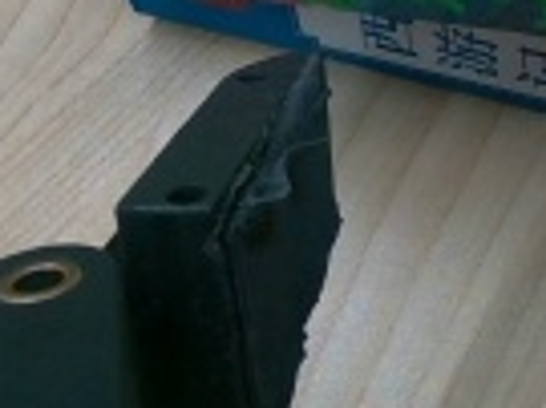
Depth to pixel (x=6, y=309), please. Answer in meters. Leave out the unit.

0.076

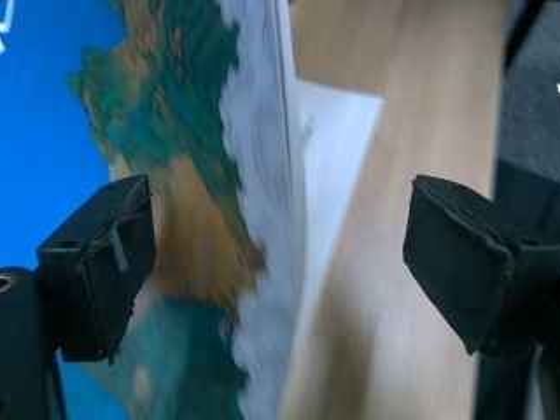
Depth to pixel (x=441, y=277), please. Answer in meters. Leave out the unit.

0.085

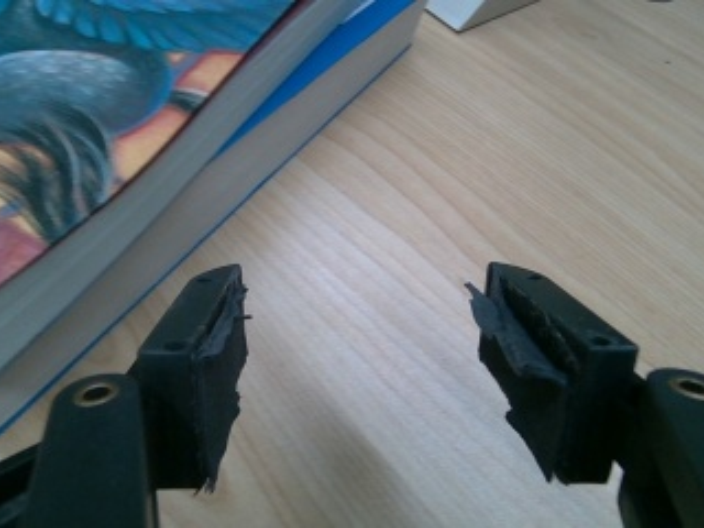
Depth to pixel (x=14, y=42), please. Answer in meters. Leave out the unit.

0.125

